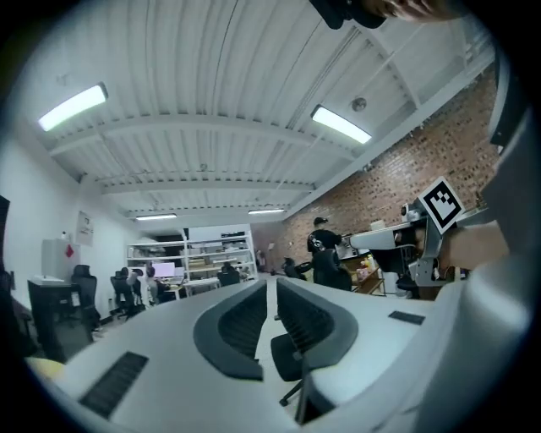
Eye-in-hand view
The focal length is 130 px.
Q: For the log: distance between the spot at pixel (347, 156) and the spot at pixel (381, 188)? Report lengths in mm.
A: 1327 mm or so.
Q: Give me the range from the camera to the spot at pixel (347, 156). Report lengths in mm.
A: The camera is 3324 mm from the spot at pixel (347, 156).
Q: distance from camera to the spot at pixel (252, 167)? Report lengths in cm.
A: Approximately 379.0 cm.
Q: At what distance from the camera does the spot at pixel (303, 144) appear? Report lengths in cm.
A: Close to 274.2 cm.
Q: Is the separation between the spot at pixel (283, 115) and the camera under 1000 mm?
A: no
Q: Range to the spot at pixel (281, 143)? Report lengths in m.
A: It's about 3.026 m away.
